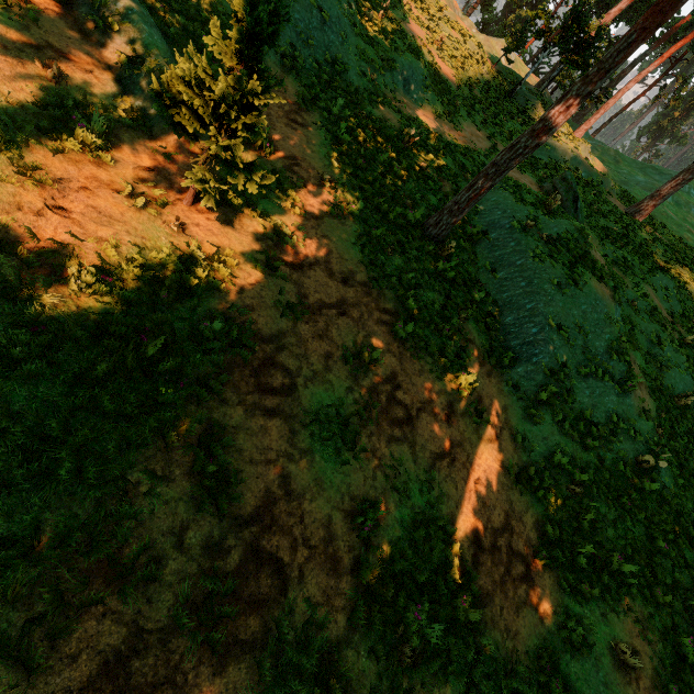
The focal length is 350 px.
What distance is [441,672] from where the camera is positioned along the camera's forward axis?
18.3 ft

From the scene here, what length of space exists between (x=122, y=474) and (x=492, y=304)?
37.8 feet

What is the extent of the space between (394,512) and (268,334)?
13.3 feet

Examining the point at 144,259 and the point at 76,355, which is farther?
the point at 144,259

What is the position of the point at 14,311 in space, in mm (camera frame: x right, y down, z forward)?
(-4067, -439, 4286)

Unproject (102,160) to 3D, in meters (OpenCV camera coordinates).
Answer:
(-4.26, -3.24, 6.10)

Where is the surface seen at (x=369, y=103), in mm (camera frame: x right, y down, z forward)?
(878, -9547, 13779)

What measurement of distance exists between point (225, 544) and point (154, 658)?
4.02 ft

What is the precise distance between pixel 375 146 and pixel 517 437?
34.9 ft

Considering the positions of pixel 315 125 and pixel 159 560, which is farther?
pixel 315 125

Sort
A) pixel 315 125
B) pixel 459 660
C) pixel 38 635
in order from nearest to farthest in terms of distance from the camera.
pixel 38 635
pixel 459 660
pixel 315 125

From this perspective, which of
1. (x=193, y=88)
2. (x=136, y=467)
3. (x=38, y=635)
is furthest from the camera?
(x=193, y=88)

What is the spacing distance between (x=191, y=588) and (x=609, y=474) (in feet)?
36.9

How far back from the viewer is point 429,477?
7.39m

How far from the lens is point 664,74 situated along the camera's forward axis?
49.4m

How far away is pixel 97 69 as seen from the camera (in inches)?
267

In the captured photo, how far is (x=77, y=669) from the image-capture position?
3288 millimetres

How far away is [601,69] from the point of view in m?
8.16

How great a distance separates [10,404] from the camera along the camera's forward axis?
3.87 metres

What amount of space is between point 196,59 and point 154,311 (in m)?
3.52

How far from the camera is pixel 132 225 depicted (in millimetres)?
5900

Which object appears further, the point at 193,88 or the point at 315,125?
the point at 315,125

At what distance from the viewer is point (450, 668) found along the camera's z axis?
5594mm
